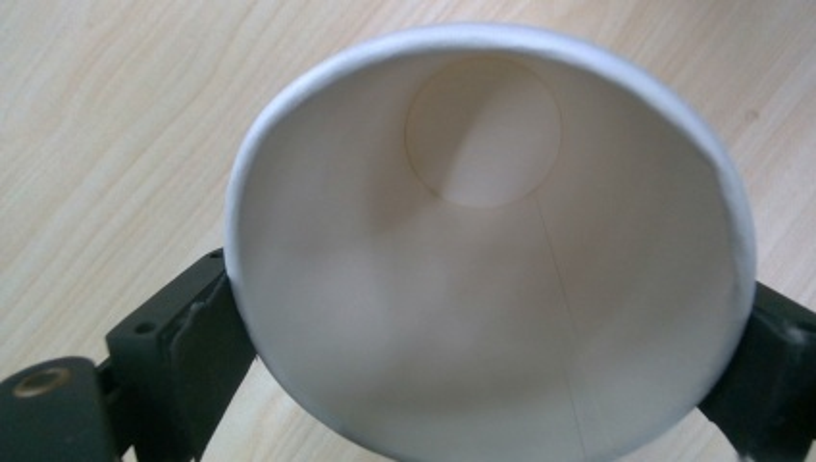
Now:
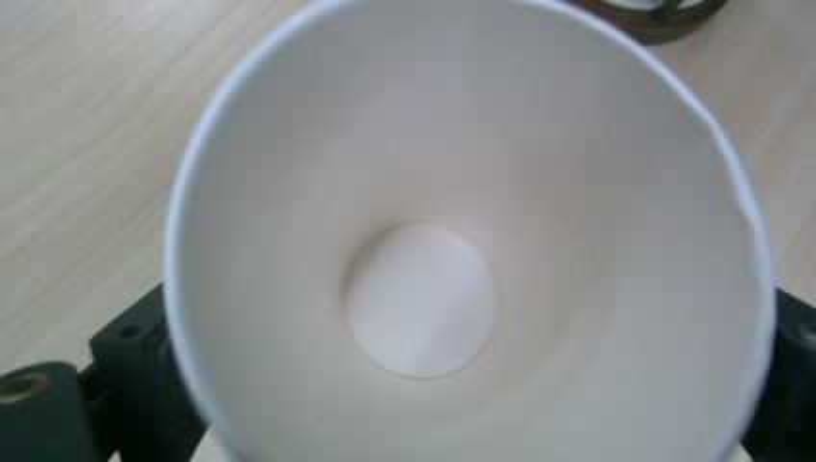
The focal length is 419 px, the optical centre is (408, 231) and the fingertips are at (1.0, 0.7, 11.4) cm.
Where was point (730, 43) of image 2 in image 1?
out of view
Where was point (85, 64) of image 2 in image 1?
[165, 33]
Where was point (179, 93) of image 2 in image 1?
[249, 53]
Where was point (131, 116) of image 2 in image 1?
[212, 79]
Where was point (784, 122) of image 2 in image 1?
out of view
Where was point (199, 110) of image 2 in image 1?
[269, 69]
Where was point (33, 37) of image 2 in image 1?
[119, 12]
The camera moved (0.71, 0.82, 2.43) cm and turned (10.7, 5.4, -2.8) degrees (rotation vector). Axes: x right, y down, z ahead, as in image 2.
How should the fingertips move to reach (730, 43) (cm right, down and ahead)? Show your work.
Same point in image 1: out of view, so can't triangulate
Depth ≈ 21.1 cm
Right of the camera ≈ 16.4 cm
Down from the camera ≈ -9.6 cm
Offset = (right, down, depth) - fingertips = (16.4, -9.6, 21.1) - (1.0, 0.7, 11.4) = (15.4, -10.3, 9.7) cm
Would the fingertips close on that exact spot? no
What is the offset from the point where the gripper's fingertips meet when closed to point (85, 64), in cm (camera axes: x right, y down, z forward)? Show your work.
Same point in image 1: (165, 33)
Lens distortion: small
With the camera's turn undone = (165, 33) rotated by (-10.7, -5.4, 2.8) degrees = (137, 101)
Disparity in x = 137 - 85 = 52 px
Pixels from centre = 137 - 408 = -271 px
Depth = (focal length × move right - pixels from centre × move ahead) / disparity = (419 × 0.71 - (-271) × 2.43) / 52 = (297.49 - (-658.53)) / 52 = 956.02 / 52 = 18.4 cm
Right of the camera = (x - centre x) × depth / focal length = (85 - 408) × 18.4 / 419 = -14.2 cm
Down from the camera = (y - centre y) × depth / focal length = (64 - 231) × 18.4 / 419 = -7.3 cm
Offset = (right, down, depth) - fingertips = (-14.2, -7.3, 18.4) - (1.0, 0.7, 11.4) = (-15.2, -8.0, 7.0) cm
Would the fingertips close on that exact spot? no
